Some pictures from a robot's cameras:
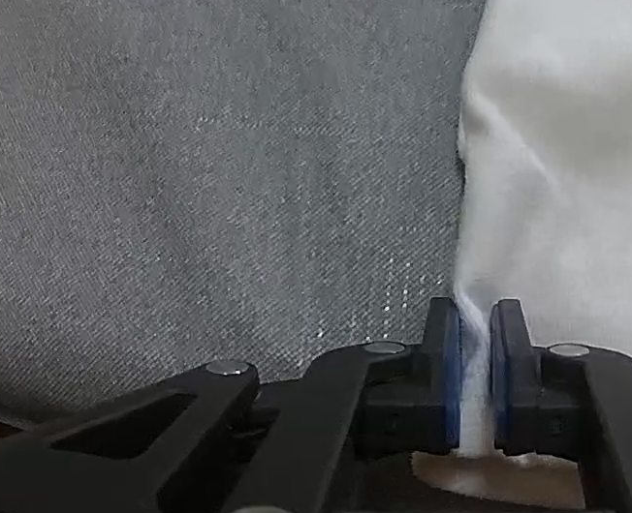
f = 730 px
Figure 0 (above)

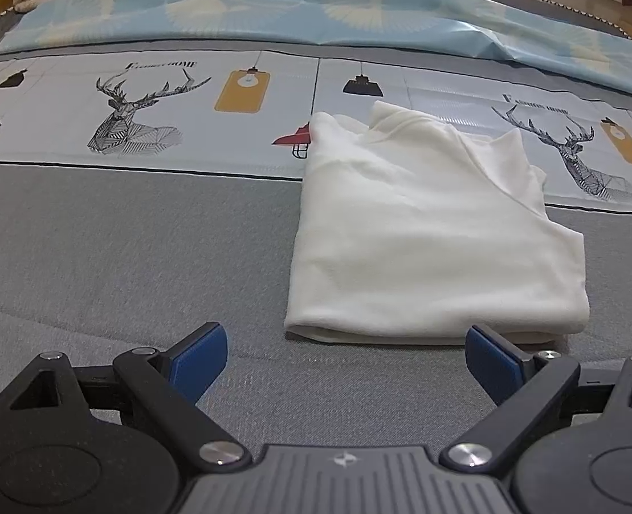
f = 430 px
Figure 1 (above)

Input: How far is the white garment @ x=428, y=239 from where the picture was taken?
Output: 0.336 m
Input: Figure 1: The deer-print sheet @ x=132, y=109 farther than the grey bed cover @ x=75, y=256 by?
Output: 0.159 m
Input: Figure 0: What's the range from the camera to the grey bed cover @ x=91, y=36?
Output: 0.221 m
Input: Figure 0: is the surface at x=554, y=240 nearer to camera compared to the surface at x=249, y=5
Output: yes
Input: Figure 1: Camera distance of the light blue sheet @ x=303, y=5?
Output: 0.724 m
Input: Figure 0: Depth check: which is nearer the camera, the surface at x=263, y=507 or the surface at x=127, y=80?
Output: the surface at x=263, y=507
